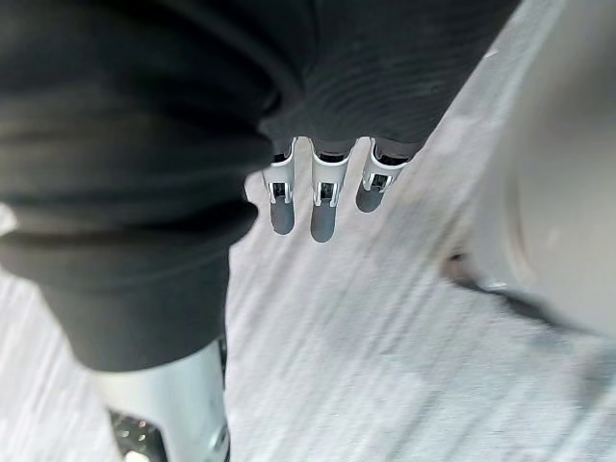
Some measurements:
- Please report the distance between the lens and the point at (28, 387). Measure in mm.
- 1171 mm
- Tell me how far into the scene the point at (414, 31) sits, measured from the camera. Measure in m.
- 0.052 m
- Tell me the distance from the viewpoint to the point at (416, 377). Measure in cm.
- 51.6 cm
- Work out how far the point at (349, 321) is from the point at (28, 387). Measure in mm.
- 1424 mm
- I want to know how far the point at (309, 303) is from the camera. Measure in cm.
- 61.7 cm
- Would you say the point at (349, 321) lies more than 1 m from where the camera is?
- no
